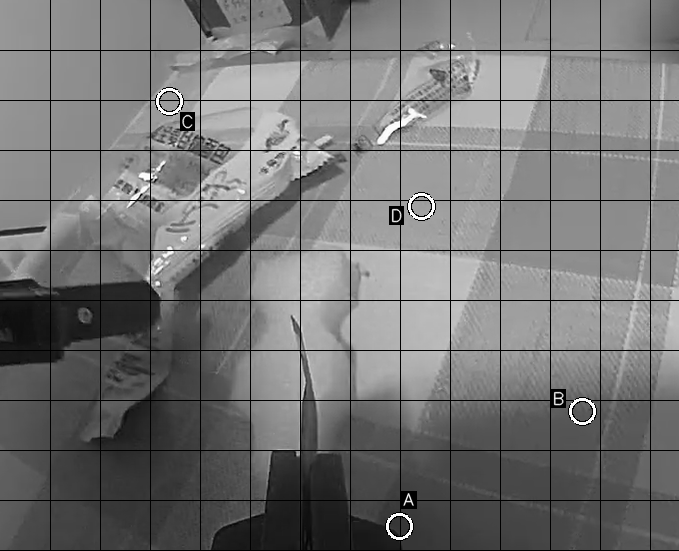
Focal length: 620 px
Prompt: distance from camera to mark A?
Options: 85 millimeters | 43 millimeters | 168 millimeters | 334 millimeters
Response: 168 millimeters

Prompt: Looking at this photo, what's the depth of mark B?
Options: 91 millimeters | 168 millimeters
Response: 168 millimeters

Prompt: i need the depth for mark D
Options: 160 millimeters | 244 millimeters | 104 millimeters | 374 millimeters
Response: 244 millimeters

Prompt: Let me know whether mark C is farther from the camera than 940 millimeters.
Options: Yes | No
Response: No

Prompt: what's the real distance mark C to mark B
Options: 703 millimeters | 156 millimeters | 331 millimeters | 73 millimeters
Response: 331 millimeters

